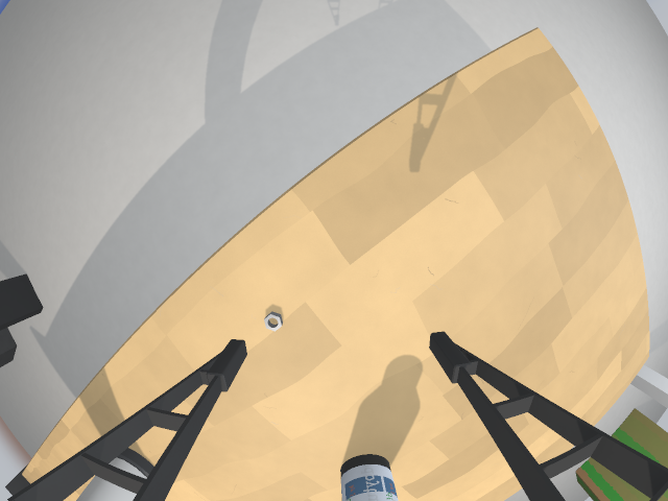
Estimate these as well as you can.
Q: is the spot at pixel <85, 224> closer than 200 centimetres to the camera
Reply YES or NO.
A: YES
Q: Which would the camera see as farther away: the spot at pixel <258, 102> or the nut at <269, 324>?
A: spot at pixel <258, 102>
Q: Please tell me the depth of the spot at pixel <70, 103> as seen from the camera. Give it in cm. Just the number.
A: 85.8
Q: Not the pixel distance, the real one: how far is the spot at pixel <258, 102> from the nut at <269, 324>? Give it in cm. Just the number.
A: 94.7
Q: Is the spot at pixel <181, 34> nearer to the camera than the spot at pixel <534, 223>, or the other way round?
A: spot at pixel <534, 223>
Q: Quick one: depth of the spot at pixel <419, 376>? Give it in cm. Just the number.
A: 22.7
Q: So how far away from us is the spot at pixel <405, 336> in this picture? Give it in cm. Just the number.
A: 22.1
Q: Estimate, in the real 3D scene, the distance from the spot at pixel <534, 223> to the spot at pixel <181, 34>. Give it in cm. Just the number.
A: 140.3
